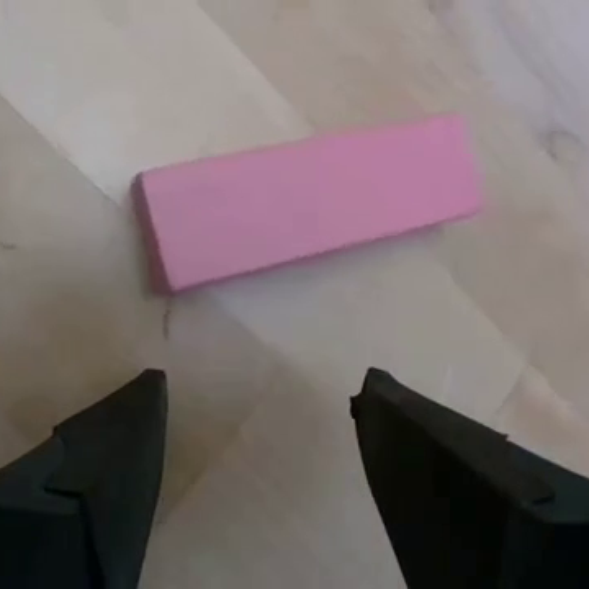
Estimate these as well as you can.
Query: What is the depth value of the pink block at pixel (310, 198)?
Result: around 10.9 centimetres
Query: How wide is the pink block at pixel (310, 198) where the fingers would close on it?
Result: around 2.3 centimetres
